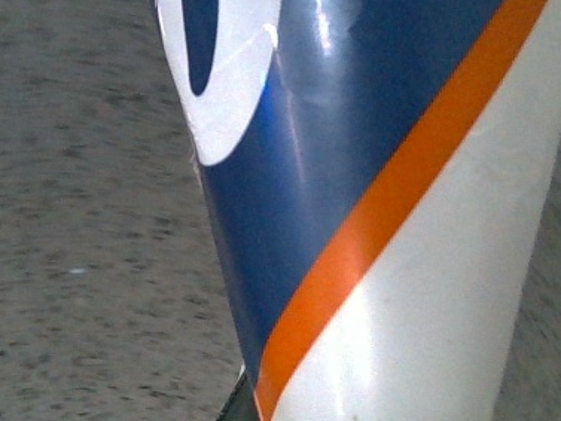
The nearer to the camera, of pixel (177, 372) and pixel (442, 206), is pixel (442, 206).
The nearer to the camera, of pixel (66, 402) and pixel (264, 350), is pixel (264, 350).
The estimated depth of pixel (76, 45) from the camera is 18 cm.
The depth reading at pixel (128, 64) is 18 cm.
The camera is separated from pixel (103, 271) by 18 cm.
